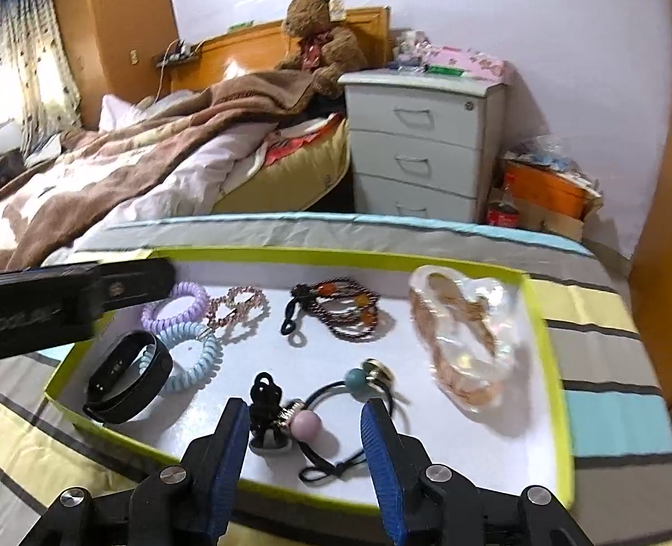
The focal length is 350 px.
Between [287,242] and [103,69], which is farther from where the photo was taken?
[103,69]

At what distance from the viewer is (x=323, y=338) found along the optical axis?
0.688 ft

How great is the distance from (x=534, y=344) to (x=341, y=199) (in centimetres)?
101.9

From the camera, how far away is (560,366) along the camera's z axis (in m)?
0.182

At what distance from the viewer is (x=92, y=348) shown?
0.187 metres

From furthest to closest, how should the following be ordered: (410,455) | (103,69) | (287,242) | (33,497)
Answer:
(103,69) → (287,242) → (33,497) → (410,455)

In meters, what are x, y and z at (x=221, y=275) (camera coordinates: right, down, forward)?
(-0.087, 0.001, 0.255)

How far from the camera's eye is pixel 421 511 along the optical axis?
6.4 centimetres

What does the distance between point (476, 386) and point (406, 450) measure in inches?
3.26

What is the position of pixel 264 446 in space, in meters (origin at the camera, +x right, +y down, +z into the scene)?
(-0.033, 0.081, 0.146)

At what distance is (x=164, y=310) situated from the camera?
0.240 m

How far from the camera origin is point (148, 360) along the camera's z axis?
0.191 metres

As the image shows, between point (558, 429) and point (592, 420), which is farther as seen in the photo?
point (592, 420)

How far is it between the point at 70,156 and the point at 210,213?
115.7 centimetres

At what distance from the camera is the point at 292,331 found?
8.46 inches

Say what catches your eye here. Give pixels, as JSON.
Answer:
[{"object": "bobble hair ties", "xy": [305, 423]}]

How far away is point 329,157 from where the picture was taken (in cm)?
96.7

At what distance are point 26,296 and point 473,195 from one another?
95.5 centimetres
